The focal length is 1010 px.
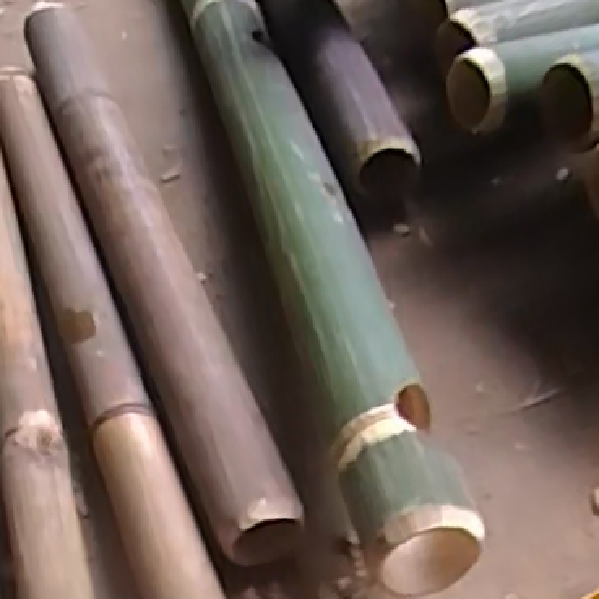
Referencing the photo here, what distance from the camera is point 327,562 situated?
643mm

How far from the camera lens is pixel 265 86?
0.845 metres

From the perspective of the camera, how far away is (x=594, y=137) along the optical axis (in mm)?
660

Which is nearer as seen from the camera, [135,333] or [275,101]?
[135,333]

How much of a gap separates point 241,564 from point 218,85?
0.429 meters

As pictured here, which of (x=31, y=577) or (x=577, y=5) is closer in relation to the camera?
(x=31, y=577)

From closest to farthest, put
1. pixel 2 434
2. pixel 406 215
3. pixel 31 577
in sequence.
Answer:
pixel 31 577 → pixel 2 434 → pixel 406 215

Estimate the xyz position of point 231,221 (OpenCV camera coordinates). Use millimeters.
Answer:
(-61, -70, 912)

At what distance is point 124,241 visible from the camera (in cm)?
77.7

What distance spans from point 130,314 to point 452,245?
0.254 metres

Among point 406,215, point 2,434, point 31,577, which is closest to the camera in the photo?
point 31,577

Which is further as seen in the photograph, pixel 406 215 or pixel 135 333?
pixel 406 215

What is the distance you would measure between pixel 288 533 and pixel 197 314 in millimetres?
175

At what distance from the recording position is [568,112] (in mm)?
678

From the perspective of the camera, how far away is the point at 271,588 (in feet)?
2.057

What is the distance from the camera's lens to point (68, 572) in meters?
0.597

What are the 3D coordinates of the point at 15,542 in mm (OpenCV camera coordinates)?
(-177, 152, 626)

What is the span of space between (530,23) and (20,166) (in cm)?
45.7

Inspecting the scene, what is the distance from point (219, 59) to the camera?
878 mm

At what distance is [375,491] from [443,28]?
0.386 meters

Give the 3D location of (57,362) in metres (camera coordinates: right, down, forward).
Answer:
(-0.179, 0.047, 0.749)

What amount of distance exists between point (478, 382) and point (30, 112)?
50.4 cm

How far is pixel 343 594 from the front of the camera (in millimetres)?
619
